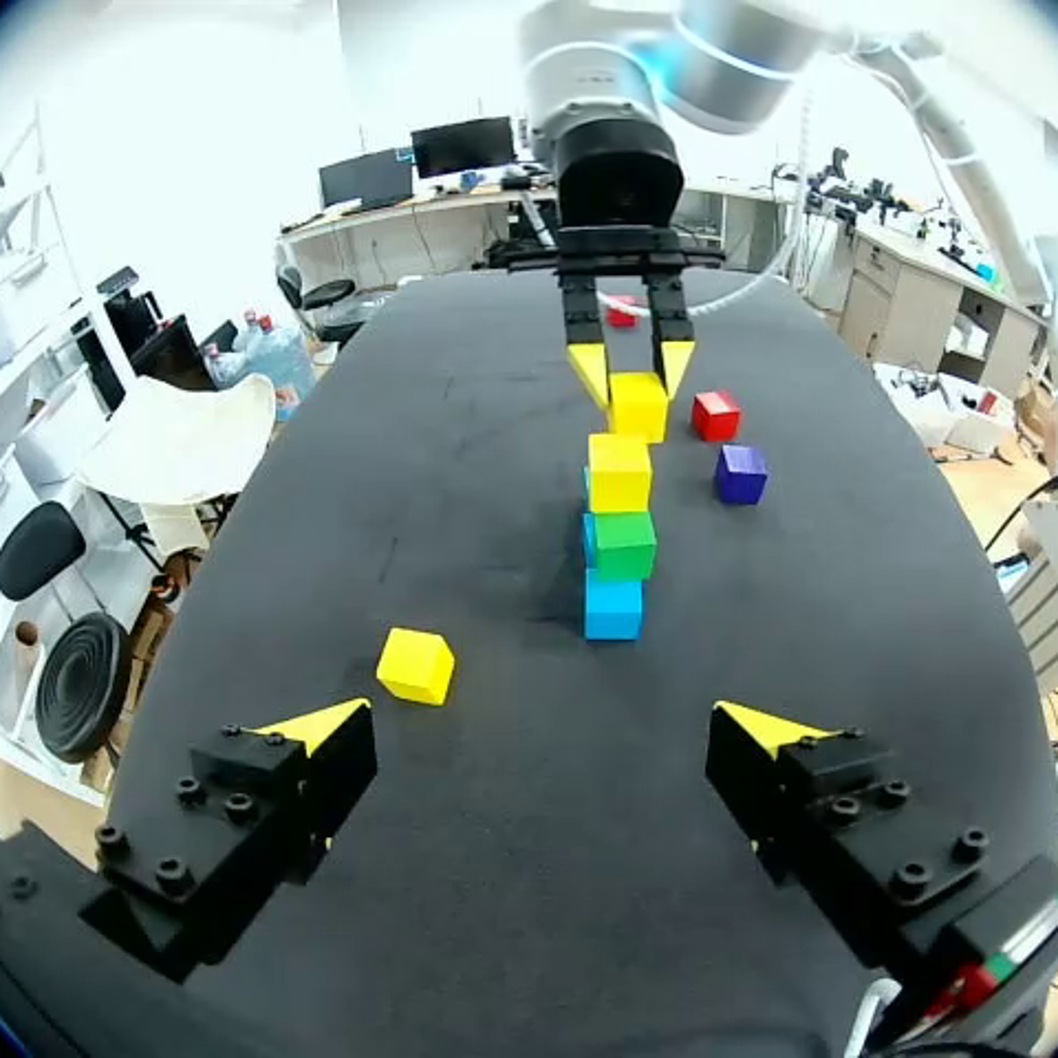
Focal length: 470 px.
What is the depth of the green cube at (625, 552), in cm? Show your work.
Actual span: about 3.6 cm
Opposite edges: (624, 515), (627, 581)
Span in the image = sqrt((627 - 624)^2 + (581 - 515)^2) = 66 px
Depth = focal length * actual span / span in the image = 470 * 3.6 / 66 = 25.6 cm
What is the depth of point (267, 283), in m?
2.08
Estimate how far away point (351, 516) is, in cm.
34.5
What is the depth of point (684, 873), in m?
0.17
